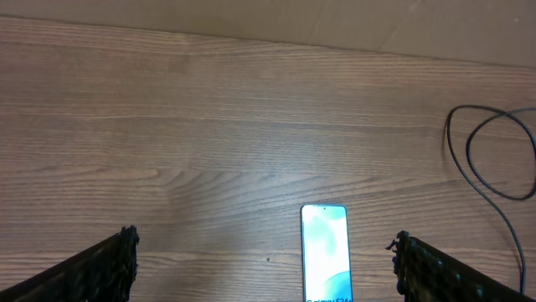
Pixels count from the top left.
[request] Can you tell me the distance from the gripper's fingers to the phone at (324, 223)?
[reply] 36.2 cm.
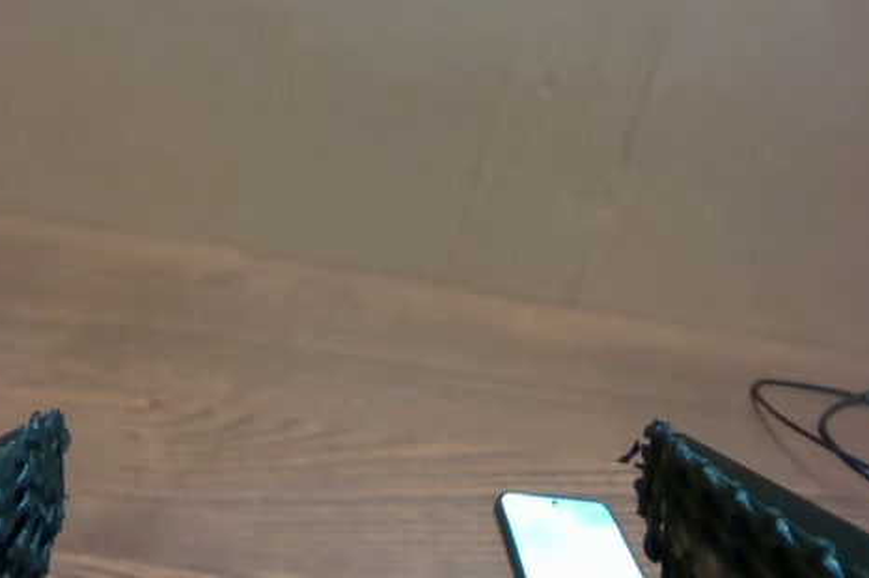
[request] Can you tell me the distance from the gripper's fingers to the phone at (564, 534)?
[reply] 32.6 cm.
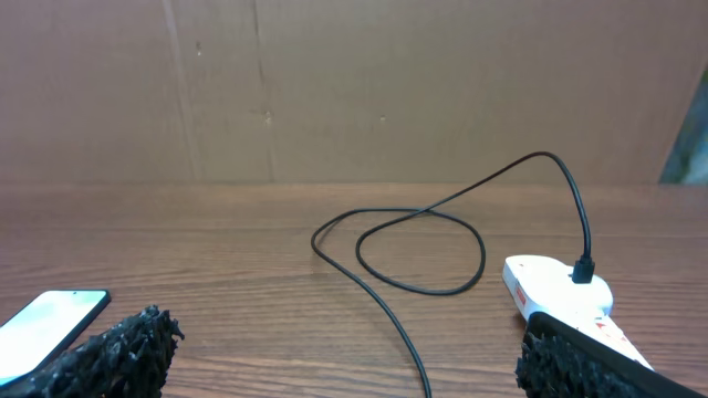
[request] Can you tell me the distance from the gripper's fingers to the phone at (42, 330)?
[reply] 37.9 cm.
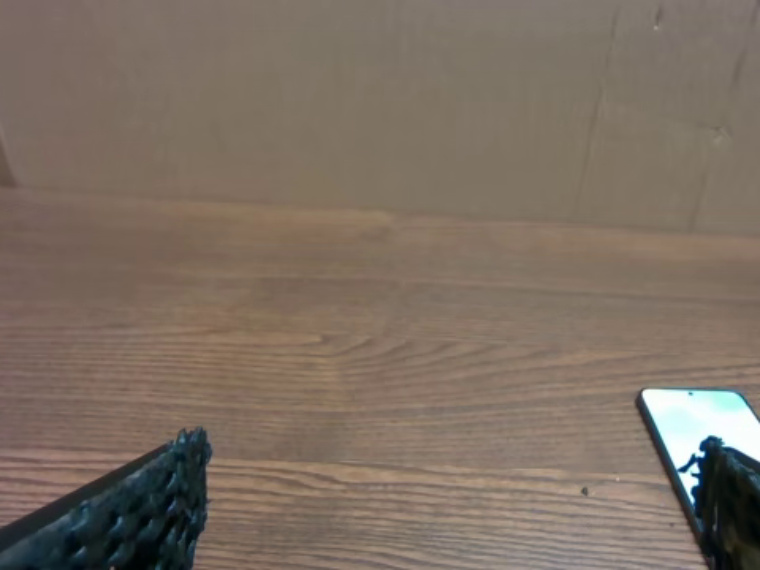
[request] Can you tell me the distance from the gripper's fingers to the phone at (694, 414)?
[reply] 29.7 cm.
